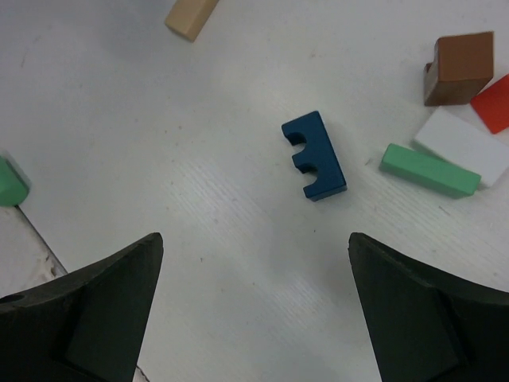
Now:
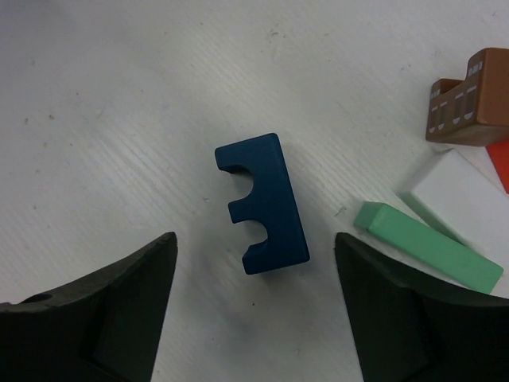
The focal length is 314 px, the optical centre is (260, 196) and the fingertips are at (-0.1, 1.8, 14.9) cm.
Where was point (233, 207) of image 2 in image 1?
[295, 157]
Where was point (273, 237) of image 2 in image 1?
[321, 172]
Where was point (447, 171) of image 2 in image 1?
[439, 122]
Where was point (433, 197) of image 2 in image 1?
[431, 141]
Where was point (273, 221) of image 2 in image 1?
[320, 163]
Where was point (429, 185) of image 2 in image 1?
[427, 133]
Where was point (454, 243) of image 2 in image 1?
[445, 163]
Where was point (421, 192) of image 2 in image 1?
[421, 138]
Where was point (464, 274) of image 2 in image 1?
[452, 182]
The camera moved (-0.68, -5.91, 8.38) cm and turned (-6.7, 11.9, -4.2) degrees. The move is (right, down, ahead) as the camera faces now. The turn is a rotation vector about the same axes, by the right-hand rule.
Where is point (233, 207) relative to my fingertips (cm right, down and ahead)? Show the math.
Match in image 1: (295, 157)
Lens distortion: small
Without the rotation = (295, 157) rotated by (6.7, -11.9, 4.2) degrees = (234, 119)
Shift in y = 119 - 207 = -88 px
Pixels from centre = 119 - 196 = -77 px
Depth = (focal length × move down - pixels from centre × move ahead) / shift = (314 × (-5.91) - (-77) × 8.38) / (-88) = (-1855.74 - (-645.26)) / (-88) = -1210.48 / (-88) = 13.8 cm
Right of the camera = (x - centre x) × depth / focal length = (233 - 260) × 13.8 / 314 = -1.2 cm
Down from the camera = (y - centre y) × depth / focal length = (207 - 196) × 13.8 / 314 = 0.5 cm
From the fingertips = (right, down, depth) - fingertips = (-1.2, 0.5, 13.8) - (-0.1, 1.8, 14.9) = (-1.1, -1.3, -1.1) cm
Between the fingers? maybe
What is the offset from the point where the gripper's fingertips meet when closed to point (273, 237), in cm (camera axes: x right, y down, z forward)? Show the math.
Match in image 1: (321, 172)
Lens distortion: small
Without the rotation = (321, 172) rotated by (6.7, -11.9, 4.2) degrees = (258, 137)
Shift in y = 137 - 237 = -100 px
Pixels from centre = 137 - 196 = -59 px
Depth = (focal length × move down - pixels from centre × move ahead) / shift = (314 × (-5.91) - (-59) × 8.38) / (-100) = (-1855.74 - (-494.42)) / (-100) = -1361.32 / (-100) = 13.6 cm
Right of the camera = (x - centre x) × depth / focal length = (273 - 260) × 13.6 / 314 = 0.6 cm
Down from the camera = (y - centre y) × depth / focal length = (237 - 196) × 13.6 / 314 = 1.8 cm
From the fingertips = (right, down, depth) - fingertips = (0.6, 1.8, 13.6) - (-0.1, 1.8, 14.9) = (0.7, 0.0, -1.3) cm
Between the fingers? yes
